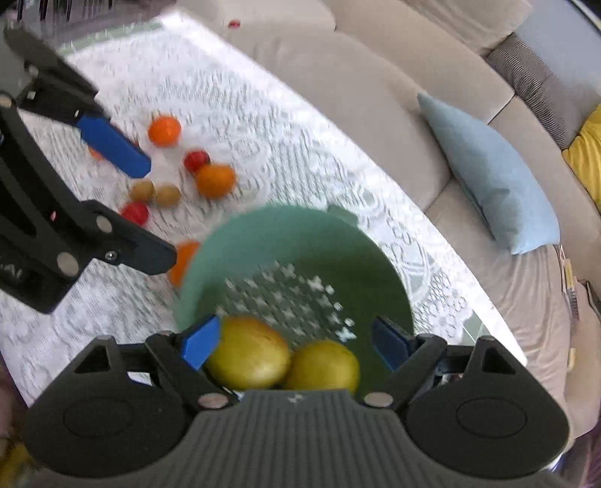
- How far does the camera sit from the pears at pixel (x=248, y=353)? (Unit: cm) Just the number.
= 19.5
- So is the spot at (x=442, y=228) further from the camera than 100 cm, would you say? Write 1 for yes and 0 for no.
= 0
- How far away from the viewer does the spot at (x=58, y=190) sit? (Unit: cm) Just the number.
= 6.3
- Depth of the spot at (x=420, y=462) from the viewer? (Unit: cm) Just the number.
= 3.6
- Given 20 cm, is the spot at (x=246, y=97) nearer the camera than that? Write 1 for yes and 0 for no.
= 0
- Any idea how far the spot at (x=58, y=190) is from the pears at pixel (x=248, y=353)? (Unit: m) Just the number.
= 0.166
